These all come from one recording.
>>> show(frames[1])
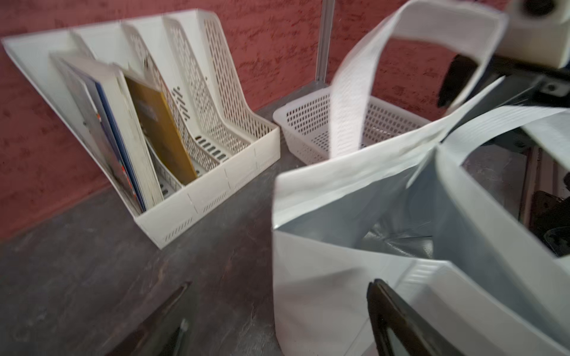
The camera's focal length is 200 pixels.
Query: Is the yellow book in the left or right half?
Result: Left.
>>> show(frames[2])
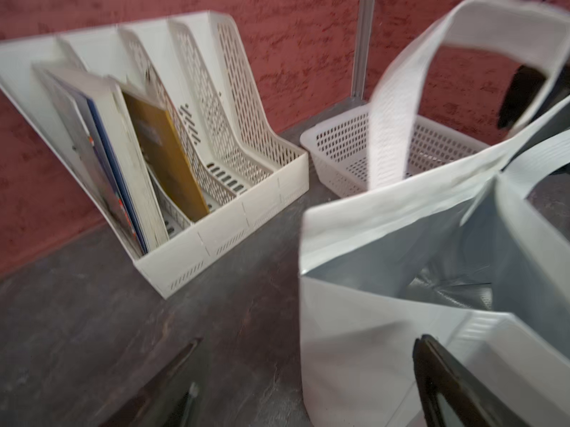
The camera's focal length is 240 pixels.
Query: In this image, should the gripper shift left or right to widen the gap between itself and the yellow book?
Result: Right.
